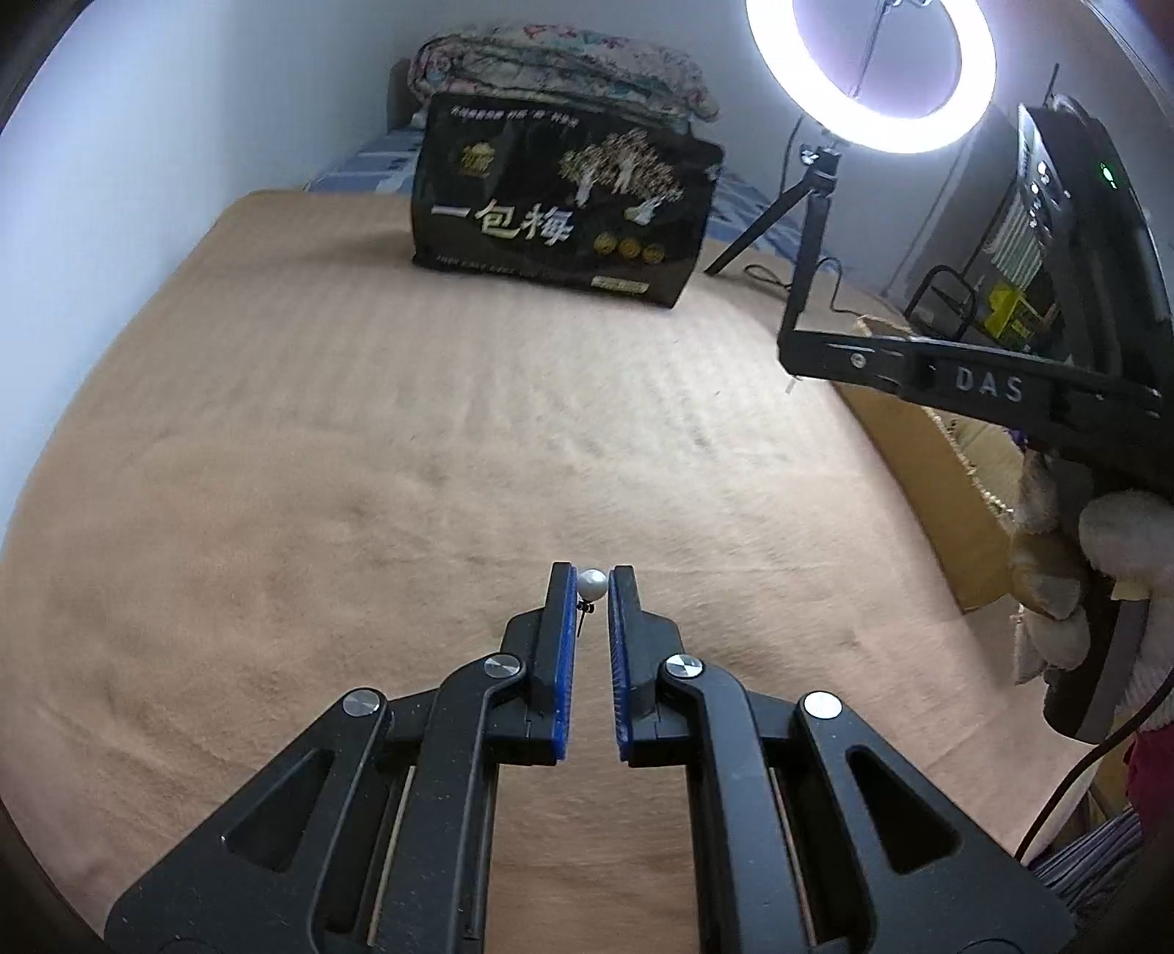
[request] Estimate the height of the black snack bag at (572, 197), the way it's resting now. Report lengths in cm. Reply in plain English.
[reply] The black snack bag at (572, 197) stands 13.4 cm high.
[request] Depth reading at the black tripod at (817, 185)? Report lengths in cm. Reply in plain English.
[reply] Along the camera's viewing axis, the black tripod at (817, 185) is 32.7 cm out.
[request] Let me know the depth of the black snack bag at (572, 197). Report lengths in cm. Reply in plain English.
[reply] In camera coordinates, the black snack bag at (572, 197) has a depth of 30.7 cm.
